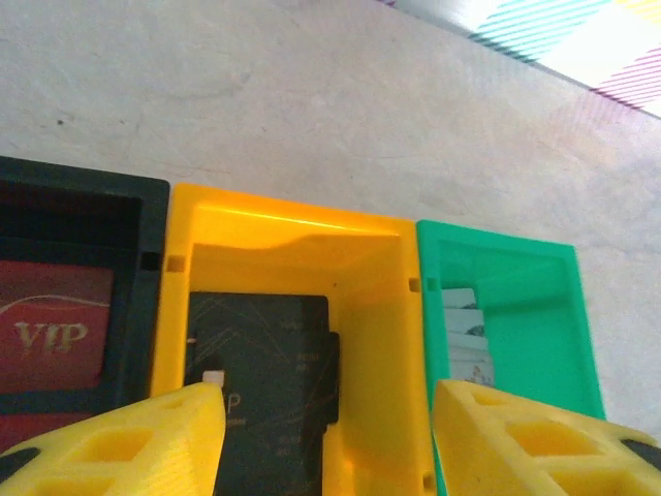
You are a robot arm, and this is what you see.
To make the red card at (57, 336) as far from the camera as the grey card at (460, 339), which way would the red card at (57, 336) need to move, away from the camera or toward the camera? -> away from the camera
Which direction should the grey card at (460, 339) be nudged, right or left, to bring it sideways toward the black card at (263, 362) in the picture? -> left
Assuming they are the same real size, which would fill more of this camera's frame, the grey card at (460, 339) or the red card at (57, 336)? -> the red card
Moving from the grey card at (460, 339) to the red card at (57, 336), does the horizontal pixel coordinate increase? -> no
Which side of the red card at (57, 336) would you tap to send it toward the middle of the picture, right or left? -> left
